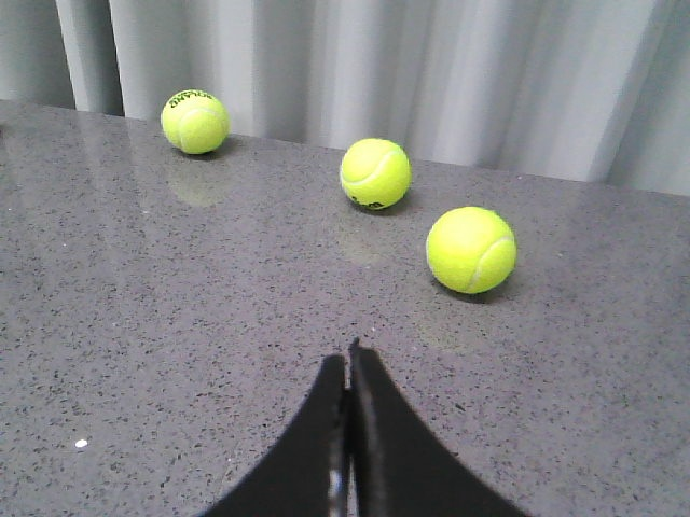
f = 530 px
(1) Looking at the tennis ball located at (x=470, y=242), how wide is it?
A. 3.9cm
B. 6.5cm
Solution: B
